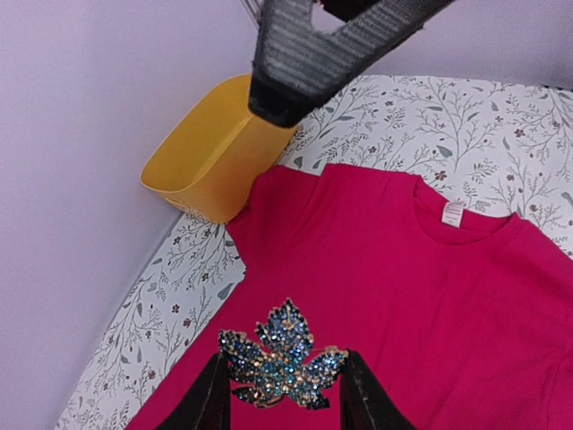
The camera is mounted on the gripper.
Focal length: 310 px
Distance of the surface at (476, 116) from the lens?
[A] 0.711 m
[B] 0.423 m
[B]
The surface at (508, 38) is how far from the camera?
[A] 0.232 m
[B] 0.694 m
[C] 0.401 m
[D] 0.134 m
[C]
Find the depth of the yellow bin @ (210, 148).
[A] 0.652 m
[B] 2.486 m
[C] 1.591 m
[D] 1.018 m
[A]
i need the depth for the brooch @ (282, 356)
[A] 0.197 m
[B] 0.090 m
[B]
